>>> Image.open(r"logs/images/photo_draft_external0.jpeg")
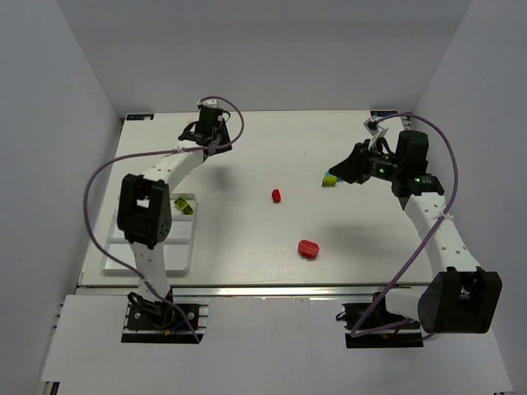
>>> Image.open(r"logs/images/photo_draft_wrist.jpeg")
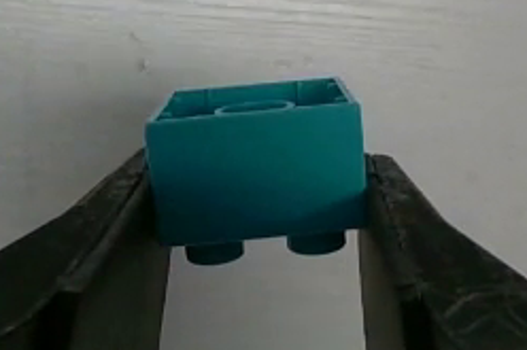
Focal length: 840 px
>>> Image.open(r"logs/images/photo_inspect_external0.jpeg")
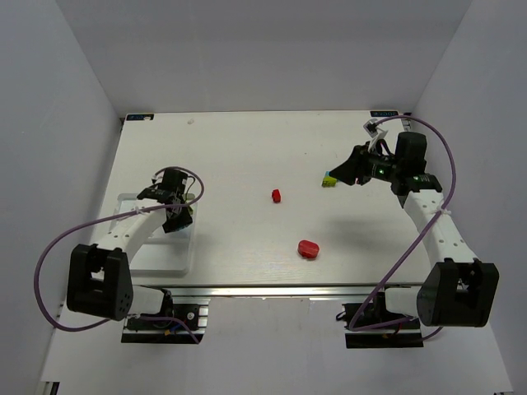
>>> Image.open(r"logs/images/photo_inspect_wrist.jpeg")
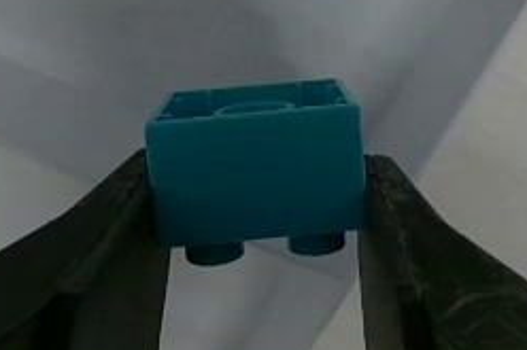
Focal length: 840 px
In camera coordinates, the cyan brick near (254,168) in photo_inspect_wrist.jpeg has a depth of 5 in.
